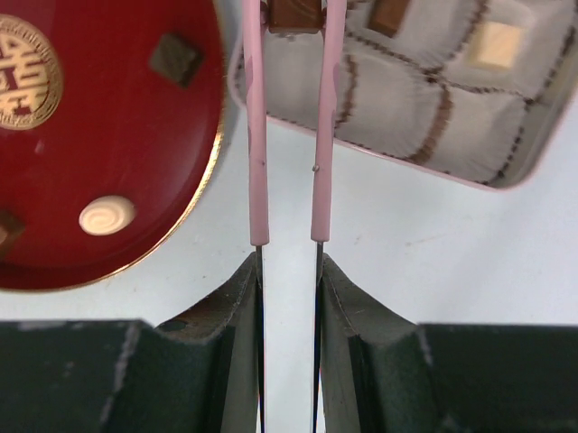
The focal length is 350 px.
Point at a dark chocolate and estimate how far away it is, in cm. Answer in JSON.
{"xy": [175, 59], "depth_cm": 22.1}
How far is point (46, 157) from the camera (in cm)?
25.2
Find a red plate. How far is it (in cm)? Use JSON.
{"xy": [135, 135], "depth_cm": 24.9}
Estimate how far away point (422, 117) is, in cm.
22.6
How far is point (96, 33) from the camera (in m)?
0.231
